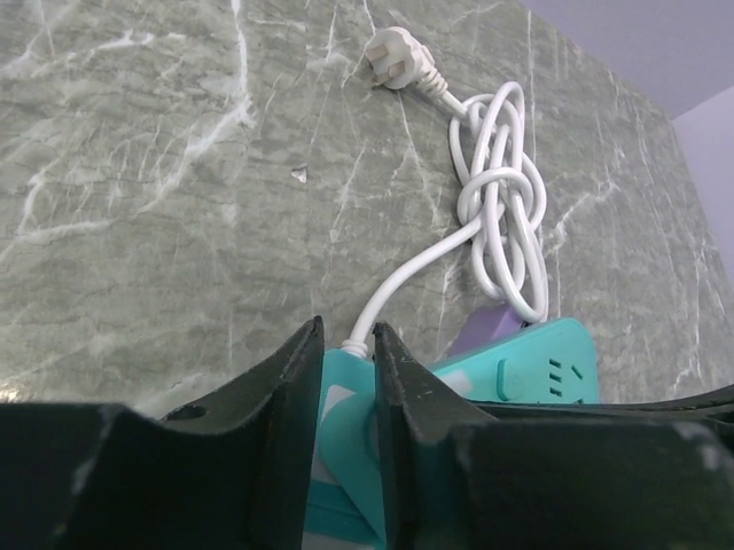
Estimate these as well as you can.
Suppose the picture is rotated 270 degrees counterclockwise. Is the turquoise power strip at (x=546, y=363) then in the bottom or top half? -> bottom
To focus on the plug instead of the turquoise power strip, should a photographer set the lens nearer or farther? -> farther
Name the side of the turquoise power strip where the plug isn't, left or right. -> right
Would a stick that only spans the distance from the camera to the plug be long enough to touch the turquoise power strip from the camera? -> yes
